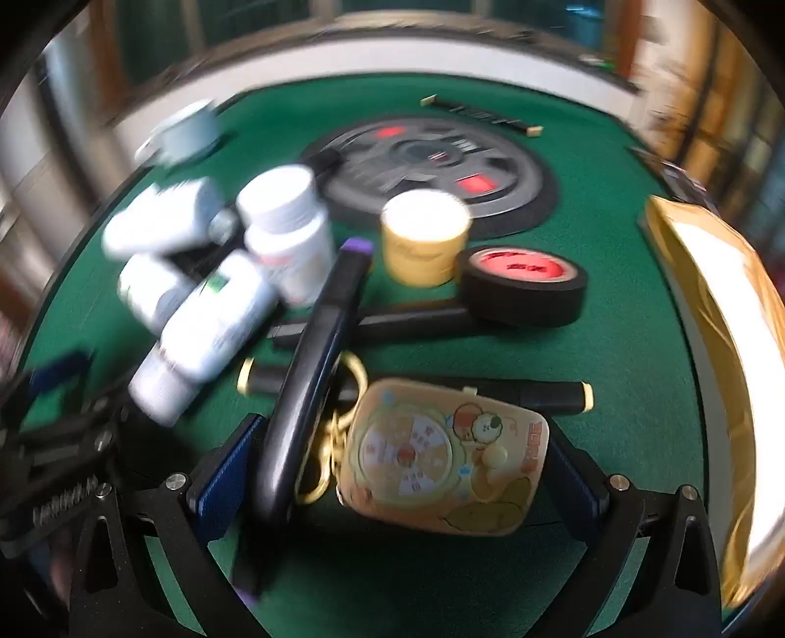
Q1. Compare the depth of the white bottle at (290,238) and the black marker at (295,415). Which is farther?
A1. white bottle

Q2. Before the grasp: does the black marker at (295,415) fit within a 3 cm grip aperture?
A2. Yes

